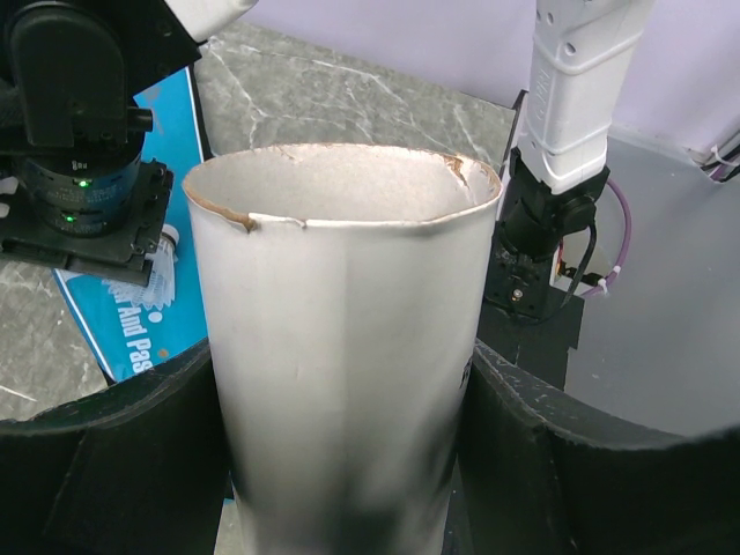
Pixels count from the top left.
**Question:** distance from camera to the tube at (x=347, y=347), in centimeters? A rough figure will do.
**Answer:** 8 cm.

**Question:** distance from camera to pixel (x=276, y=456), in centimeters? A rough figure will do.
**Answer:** 9 cm.

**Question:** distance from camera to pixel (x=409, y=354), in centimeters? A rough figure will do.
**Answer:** 9 cm.

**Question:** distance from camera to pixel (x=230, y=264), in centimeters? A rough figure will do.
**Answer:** 8 cm.

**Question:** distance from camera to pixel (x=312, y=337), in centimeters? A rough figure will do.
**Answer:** 8 cm.

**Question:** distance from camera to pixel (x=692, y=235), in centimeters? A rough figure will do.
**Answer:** 58 cm.

